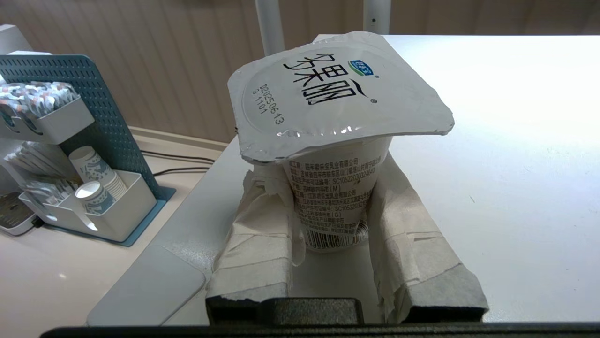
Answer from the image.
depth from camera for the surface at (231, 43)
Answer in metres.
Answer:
Around 0.721 m.
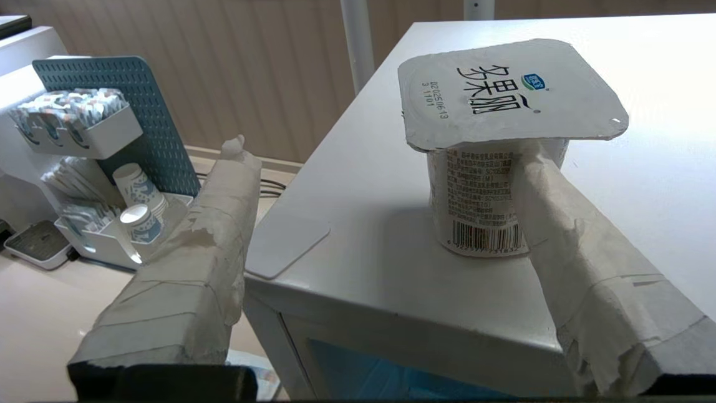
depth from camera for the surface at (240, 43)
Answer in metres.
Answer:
Around 0.859 m.
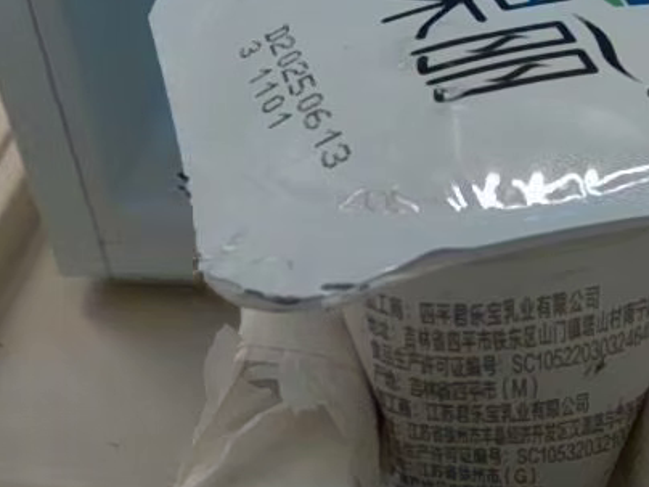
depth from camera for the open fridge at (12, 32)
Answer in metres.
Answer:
Around 0.376 m.
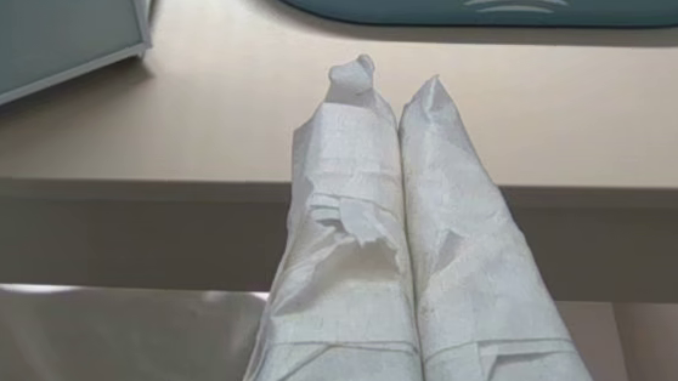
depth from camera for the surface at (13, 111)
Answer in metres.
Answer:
Around 0.427 m.
